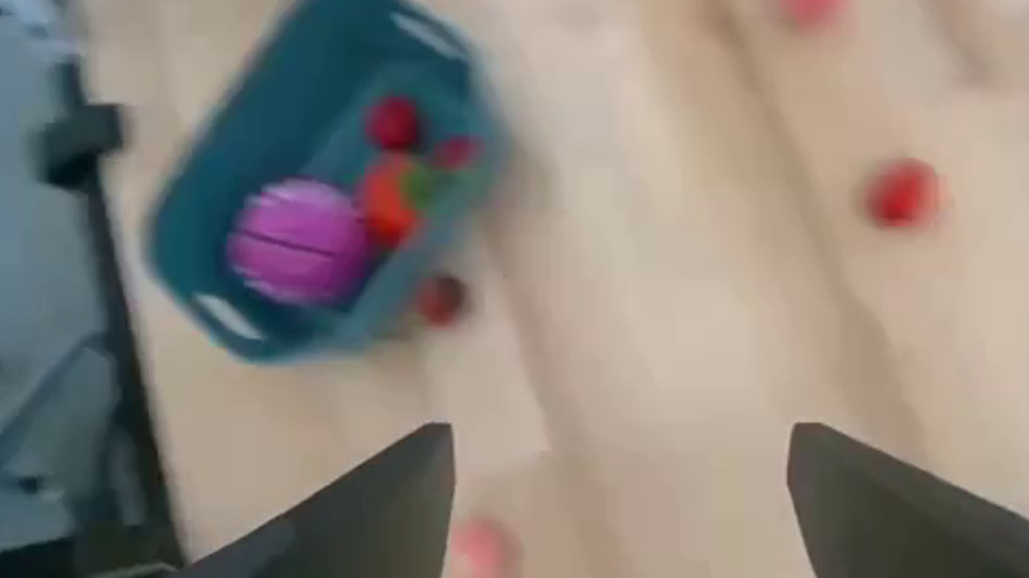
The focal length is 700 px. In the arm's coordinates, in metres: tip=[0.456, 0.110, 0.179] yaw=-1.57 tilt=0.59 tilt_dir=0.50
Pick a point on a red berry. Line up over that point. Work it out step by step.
Red berry: pixel (904, 190)
Where the gripper would land: (734, 439)
Gap right in the picture ~ 0.069 m
Gap up in the picture ~ 0.095 m
Picture right, in the arm's axes = (cos(yaw), sin(yaw)) = (cos(-1.57), sin(-1.57)) = (0.001, -1.000)
Picture up, in the arm's axes = (-sin(yaw), cos(yaw)) = (1.000, 0.001)
Move = gap right * picture right + gap up * picture up = 0.069 * (0.001, -1.000) + 0.095 * (1.000, 0.001) = (0.095, -0.069) m
Goal = tip + move = (0.456, 0.110) + (0.095, -0.069) = (0.551, 0.041) m
Length of the move = sqrt(0.095**2 + (-0.069)**2) = 0.117 m
Already lined up (within 0.02 m)? 0.117 >= 0.02, so no
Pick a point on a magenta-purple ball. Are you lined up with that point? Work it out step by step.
Magenta-purple ball: pixel (296, 244)
Where the gripper would land: (734, 439)
Gap right in the picture ~ -0.173 m
Gap up in the picture ~ 0.082 m
Picture right, in the arm's axes = (cos(yaw), sin(yaw)) = (cos(-1.57), sin(-1.57)) = (0.001, -1.000)
Picture up, in the arm's axes = (-sin(yaw), cos(yaw)) = (1.000, 0.001)
Move = gap right * picture right + gap up * picture up = -0.173 * (0.001, -1.000) + 0.082 * (1.000, 0.001) = (0.082, 0.173) m
Goal = tip + move = (0.456, 0.110) + (0.082, 0.173) = (0.538, 0.283) m
Length of the move = sqrt(0.082**2 + 0.173**2) = 0.191 m
Lined up (within 0.02 m)? 0.191 >= 0.02, so no
